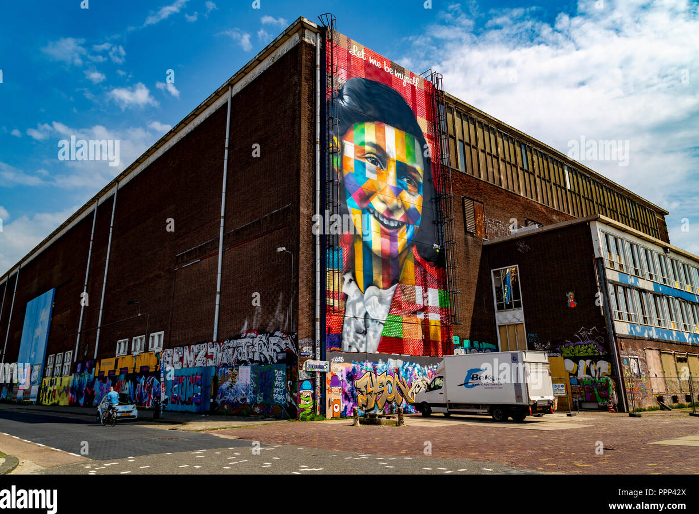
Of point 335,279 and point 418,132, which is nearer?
point 335,279

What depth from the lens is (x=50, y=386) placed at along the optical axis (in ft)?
175

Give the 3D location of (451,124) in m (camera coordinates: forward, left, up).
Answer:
(37.17, -7.78, 10.08)

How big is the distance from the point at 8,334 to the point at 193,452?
76434 millimetres

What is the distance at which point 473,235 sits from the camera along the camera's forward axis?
3646 cm

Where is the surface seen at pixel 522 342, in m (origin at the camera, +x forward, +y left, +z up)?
(34.14, -12.03, -5.92)

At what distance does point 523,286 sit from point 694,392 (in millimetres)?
13151

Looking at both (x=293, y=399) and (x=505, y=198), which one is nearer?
(x=293, y=399)

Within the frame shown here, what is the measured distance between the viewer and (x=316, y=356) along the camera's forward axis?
2470 cm

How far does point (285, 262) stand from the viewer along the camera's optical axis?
26707 millimetres

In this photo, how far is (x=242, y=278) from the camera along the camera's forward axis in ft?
98.1

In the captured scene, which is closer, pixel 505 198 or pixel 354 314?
pixel 354 314

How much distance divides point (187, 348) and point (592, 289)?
1045 inches

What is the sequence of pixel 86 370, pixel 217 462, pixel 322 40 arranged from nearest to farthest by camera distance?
pixel 217 462 < pixel 322 40 < pixel 86 370

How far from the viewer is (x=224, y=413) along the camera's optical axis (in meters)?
28.1

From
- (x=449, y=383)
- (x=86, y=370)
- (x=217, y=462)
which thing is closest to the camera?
(x=217, y=462)

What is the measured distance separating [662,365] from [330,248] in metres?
22.7

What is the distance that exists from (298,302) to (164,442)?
11.5 meters

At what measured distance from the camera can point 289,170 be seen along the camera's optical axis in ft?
91.5

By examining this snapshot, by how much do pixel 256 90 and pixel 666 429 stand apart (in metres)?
28.8

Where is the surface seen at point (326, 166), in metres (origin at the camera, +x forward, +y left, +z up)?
(27.73, 1.29, 5.16)

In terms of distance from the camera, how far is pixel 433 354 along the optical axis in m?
30.3
